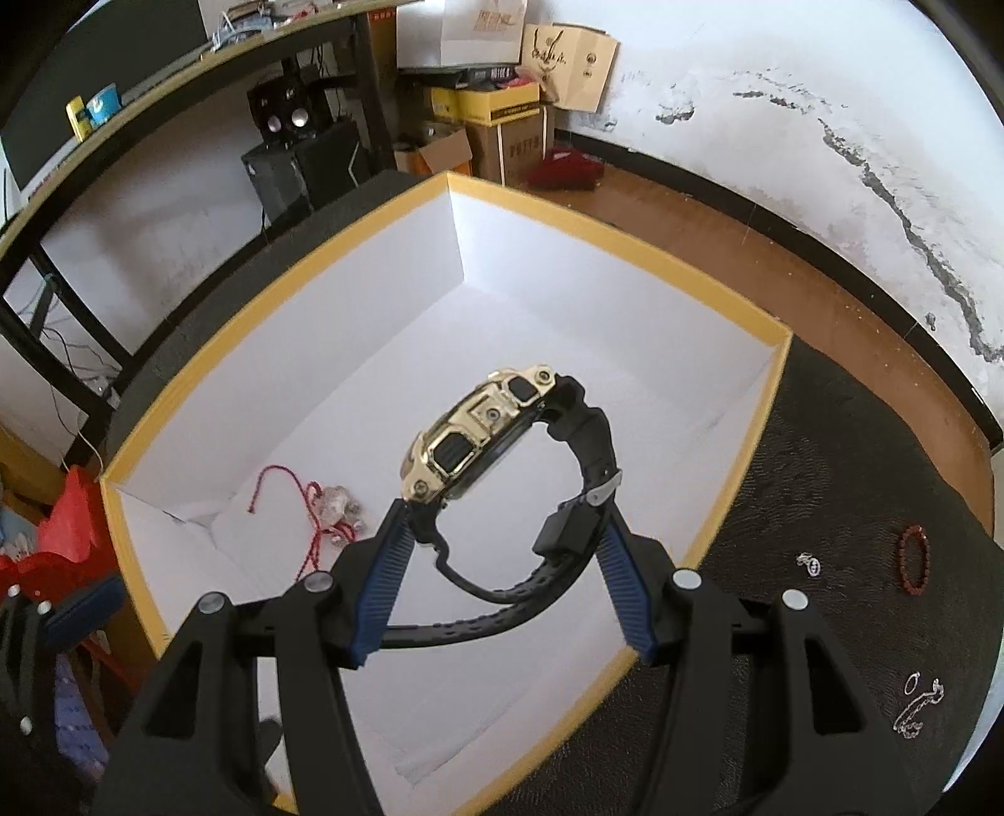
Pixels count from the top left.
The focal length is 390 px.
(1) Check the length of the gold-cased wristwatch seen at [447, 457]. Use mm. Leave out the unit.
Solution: 51
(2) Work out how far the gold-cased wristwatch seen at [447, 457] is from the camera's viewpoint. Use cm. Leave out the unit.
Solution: 9.4
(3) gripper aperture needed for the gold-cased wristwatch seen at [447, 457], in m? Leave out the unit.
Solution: 0.017
